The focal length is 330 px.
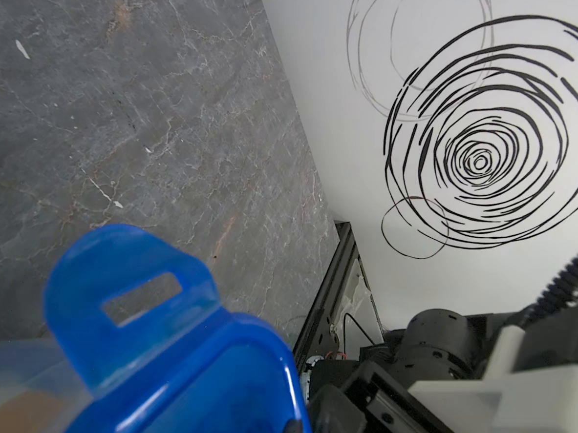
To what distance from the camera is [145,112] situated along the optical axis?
0.847 feet

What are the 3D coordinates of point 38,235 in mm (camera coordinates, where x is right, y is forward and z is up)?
(-133, 183, -10)

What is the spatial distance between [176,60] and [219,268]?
6.79 inches

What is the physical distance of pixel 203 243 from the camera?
0.940 feet

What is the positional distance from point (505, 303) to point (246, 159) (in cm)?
54.0

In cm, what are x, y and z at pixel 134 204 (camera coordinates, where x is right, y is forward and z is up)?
(-10.6, 23.7, 0.7)

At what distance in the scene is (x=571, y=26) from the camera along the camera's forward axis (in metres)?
0.39

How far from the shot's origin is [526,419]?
83 mm

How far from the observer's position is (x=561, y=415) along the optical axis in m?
0.08

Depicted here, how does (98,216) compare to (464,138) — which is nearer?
(98,216)

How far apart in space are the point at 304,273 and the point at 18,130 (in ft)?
1.05

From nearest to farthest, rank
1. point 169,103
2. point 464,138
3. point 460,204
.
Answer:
point 169,103, point 464,138, point 460,204

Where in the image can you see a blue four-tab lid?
(199, 424)

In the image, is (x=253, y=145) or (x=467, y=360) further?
(x=253, y=145)

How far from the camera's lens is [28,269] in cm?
17.6

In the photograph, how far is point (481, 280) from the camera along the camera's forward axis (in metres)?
0.57

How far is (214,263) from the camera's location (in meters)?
0.29
